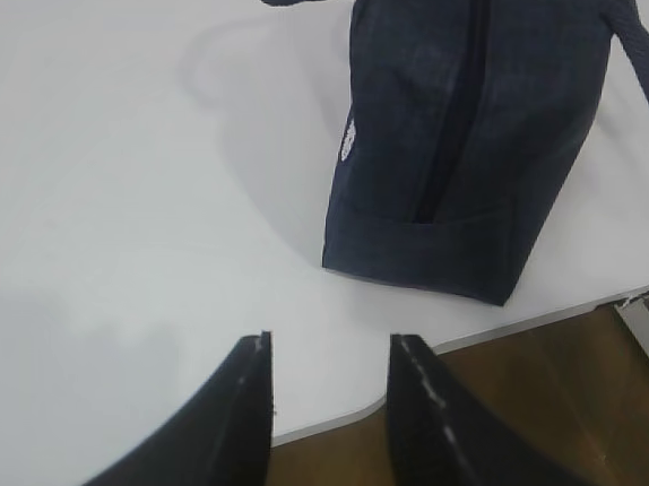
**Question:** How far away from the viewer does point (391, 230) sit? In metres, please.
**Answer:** 0.313

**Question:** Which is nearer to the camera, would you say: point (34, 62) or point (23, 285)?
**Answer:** point (23, 285)

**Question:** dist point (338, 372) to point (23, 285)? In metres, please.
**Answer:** 0.225

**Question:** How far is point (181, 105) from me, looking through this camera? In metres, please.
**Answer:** 0.486

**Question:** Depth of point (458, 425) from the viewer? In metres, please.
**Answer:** 0.082

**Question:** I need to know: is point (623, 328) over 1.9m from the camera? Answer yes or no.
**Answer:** No.

